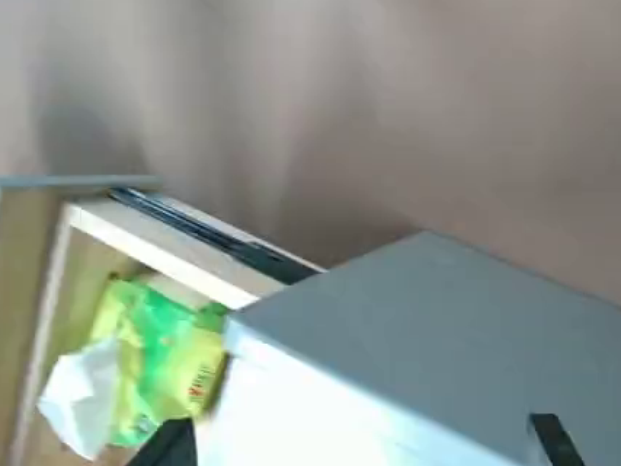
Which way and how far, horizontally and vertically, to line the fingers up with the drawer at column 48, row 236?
24.0 cm left, 1.7 cm up.
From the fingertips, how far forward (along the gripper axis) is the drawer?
24.4 cm.
